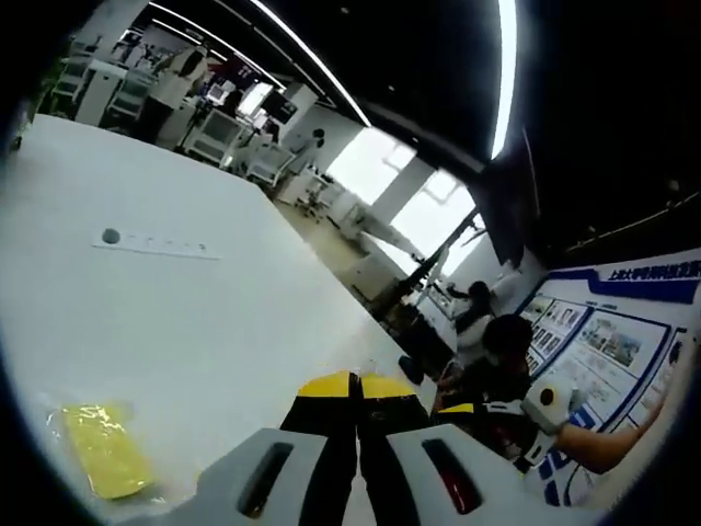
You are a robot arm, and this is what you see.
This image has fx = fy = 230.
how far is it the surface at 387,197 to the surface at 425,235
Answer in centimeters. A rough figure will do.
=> 120 centimeters.
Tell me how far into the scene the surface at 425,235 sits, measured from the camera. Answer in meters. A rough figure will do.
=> 4.67 meters.
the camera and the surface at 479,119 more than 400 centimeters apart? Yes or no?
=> No.
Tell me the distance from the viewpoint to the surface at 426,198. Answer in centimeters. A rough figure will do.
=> 470 centimeters.
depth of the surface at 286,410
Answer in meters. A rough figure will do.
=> 0.27 meters.
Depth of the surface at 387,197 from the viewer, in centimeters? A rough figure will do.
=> 499 centimeters.
